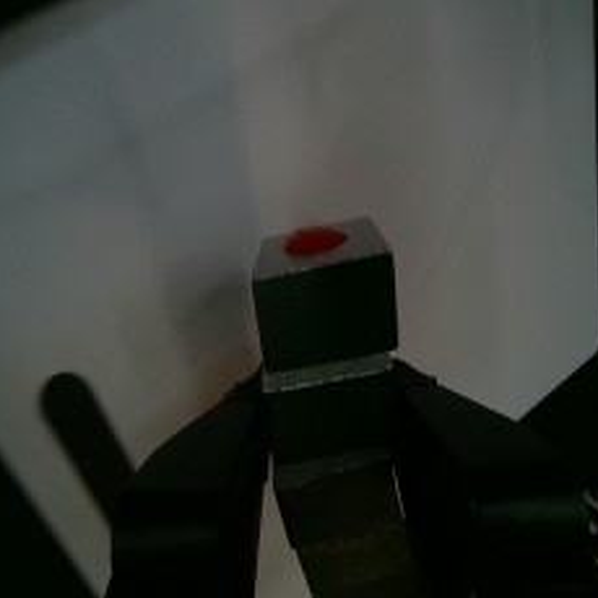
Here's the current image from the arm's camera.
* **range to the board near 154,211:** 19.3 centimetres
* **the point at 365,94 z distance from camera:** 21.6 centimetres
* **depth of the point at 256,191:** 20.9 centimetres
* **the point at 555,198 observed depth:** 29.0 centimetres
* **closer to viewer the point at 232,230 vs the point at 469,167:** the point at 232,230
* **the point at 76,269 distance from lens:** 18.8 centimetres
